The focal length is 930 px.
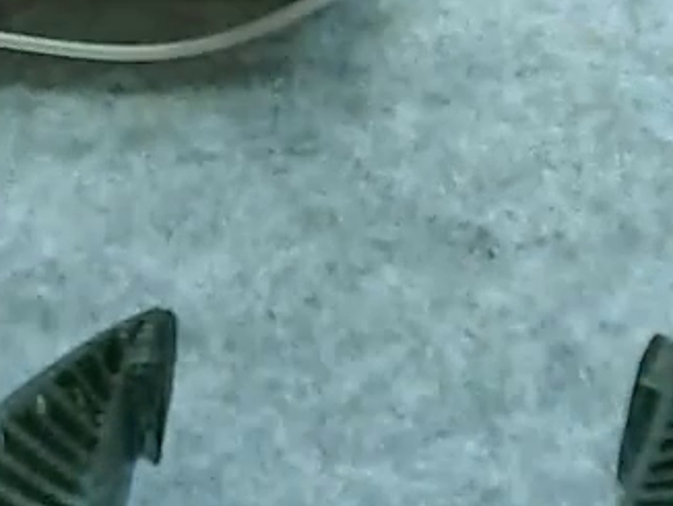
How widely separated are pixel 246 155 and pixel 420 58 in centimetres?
4.5

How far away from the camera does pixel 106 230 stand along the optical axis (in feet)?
0.59

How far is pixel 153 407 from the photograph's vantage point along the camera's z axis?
0.11m

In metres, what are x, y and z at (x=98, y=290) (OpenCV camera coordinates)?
(-0.045, 0.007, 0.175)

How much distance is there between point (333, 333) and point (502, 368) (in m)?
0.03

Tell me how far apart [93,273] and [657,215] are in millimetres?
112

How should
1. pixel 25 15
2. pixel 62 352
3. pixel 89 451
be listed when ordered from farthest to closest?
pixel 25 15 → pixel 62 352 → pixel 89 451

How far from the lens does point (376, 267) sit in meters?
0.18

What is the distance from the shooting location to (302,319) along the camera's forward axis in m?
0.18

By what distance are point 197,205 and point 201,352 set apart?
3.0 centimetres

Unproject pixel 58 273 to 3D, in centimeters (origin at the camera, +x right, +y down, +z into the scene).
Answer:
(-5.3, 0.4, 17.6)

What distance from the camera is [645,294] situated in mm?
186

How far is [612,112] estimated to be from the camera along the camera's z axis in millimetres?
201

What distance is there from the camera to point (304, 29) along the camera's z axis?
0.20 m

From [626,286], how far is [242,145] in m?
0.08

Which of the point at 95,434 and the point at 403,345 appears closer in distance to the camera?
the point at 95,434

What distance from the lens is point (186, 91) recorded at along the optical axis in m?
0.19

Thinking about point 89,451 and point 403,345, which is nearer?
point 89,451

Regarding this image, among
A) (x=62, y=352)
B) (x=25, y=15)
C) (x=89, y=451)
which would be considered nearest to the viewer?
(x=89, y=451)

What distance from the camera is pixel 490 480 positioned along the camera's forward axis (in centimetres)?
17.0

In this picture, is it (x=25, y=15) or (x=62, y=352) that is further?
(x=25, y=15)

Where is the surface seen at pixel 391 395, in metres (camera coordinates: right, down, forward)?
(0.010, 0.026, 0.174)
